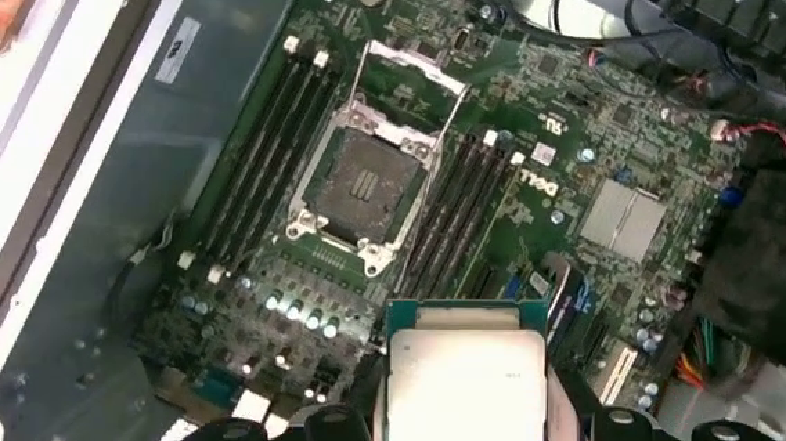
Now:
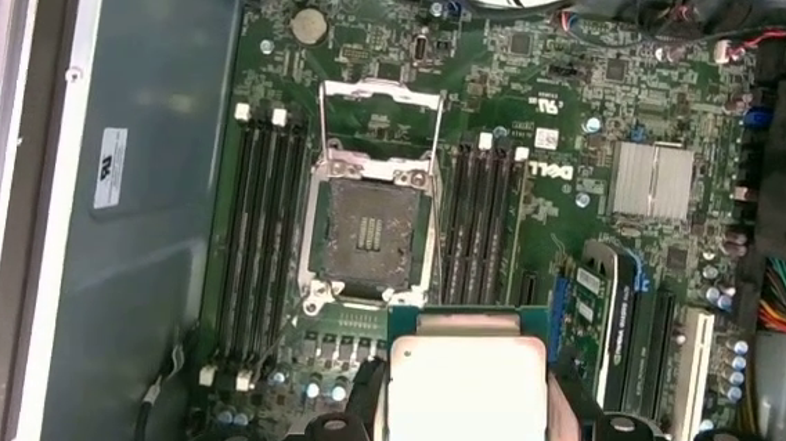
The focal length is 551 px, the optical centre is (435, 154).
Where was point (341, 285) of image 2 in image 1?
[325, 221]
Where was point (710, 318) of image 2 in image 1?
[633, 354]
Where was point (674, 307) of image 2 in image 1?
[605, 336]
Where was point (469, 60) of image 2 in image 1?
[499, 64]
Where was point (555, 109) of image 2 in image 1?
[559, 131]
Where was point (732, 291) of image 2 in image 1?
[660, 337]
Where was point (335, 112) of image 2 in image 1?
[369, 71]
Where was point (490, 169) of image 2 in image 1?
[486, 164]
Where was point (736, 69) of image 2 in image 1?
[727, 149]
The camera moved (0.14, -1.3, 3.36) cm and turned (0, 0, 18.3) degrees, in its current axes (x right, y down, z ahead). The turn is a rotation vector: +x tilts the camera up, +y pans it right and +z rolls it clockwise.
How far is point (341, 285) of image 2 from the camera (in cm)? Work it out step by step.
Same point in image 1: (325, 221)
Lens distortion: small
With the camera's turn undone = (325, 221) rotated by (0, 0, -18.3) degrees = (352, 252)
Shift in y = 252 − 285 = -33 px
Pixels from centre = 252 − 154 = 98 px
Depth = (focal length × move down − pixels from centre × move ahead) ÷ shift = (551 × (-1.3) − 98 × 3.36) ÷ (-33) = (-716.3 − 329.28) ÷ (-33) = -1045.58 ÷ (-33) = 31.7 cm
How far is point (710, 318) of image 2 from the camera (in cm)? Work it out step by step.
Same point in image 1: (633, 354)
Lens distortion: small
With the camera's turn undone = (633, 354) rotated by (0, 0, -18.3) degrees = (686, 282)
Shift in y = 282 − 318 = -36 px
Pixels from centre = 282 − 154 = 128 px
Depth = (focal length × move down − pixels from centre × move ahead) ÷ shift = (551 × (-1.3) − 128 × 3.36) ÷ (-36) = (-716.3 − 430.08) ÷ (-36) = -1146.38 ÷ (-36) = 31.8 cm
